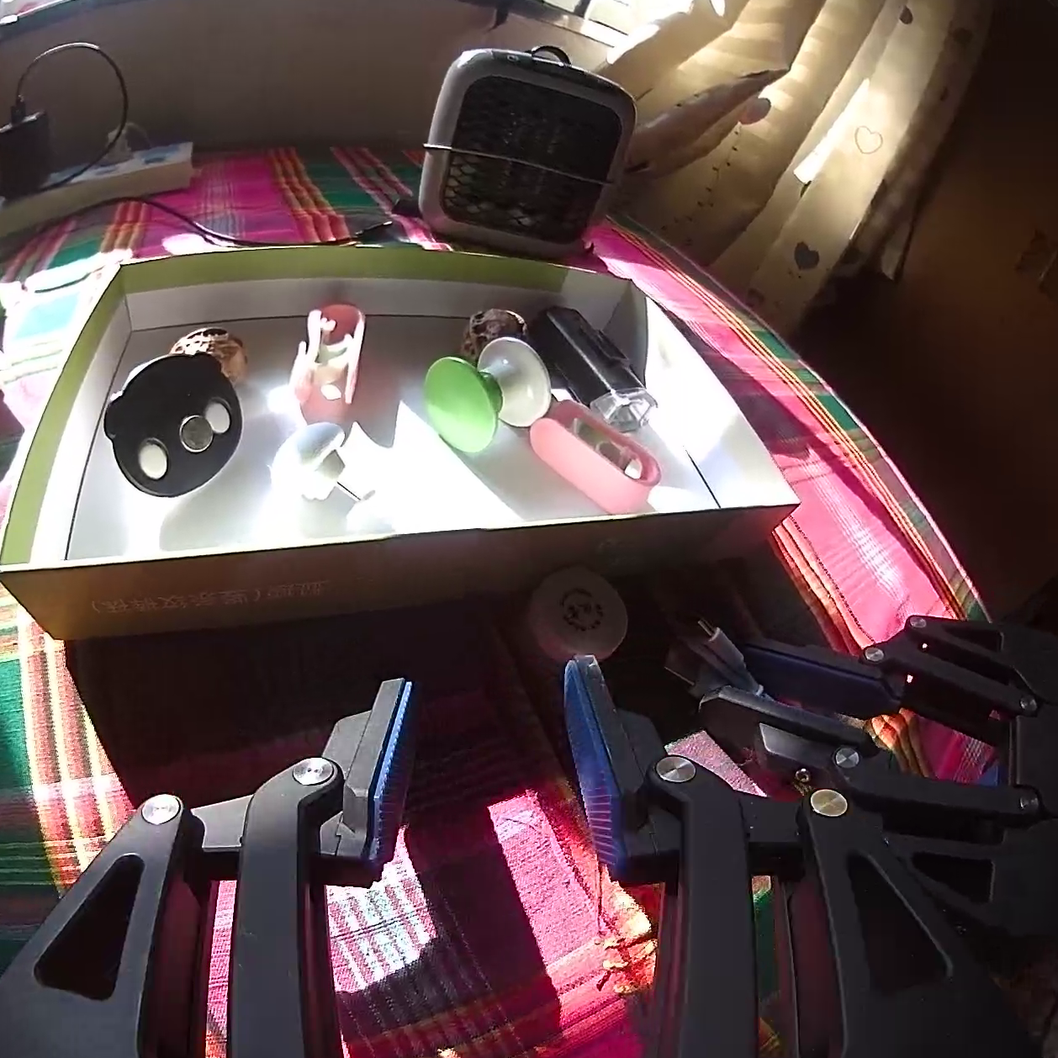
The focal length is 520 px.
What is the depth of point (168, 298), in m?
0.168
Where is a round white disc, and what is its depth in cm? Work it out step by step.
Position in the image: (577, 612)
Edge pixels: (524, 618), (626, 610)
Apparent span = √((626 - 524)² + (618 - 610)²) = 102 px
Actual span ≈ 2.8 cm
Depth = focal length × actual span / apparent span = 520 × 2.8 / 102 = 14.3 cm
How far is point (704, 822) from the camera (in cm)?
6.3
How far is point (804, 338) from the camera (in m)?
0.829
